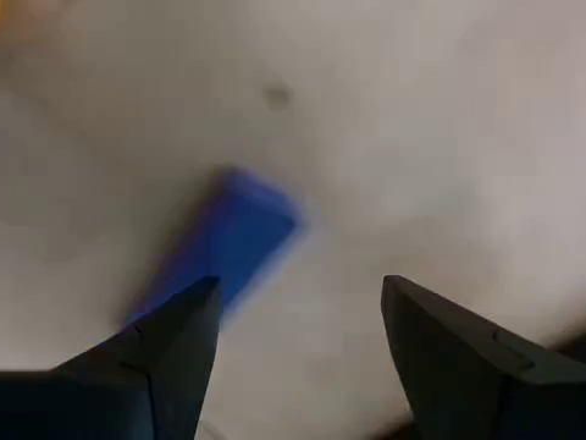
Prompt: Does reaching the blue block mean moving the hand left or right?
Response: Left.

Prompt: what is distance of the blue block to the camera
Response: ~4.9 in.

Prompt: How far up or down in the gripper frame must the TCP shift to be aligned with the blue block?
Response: Up by 0.2 in.

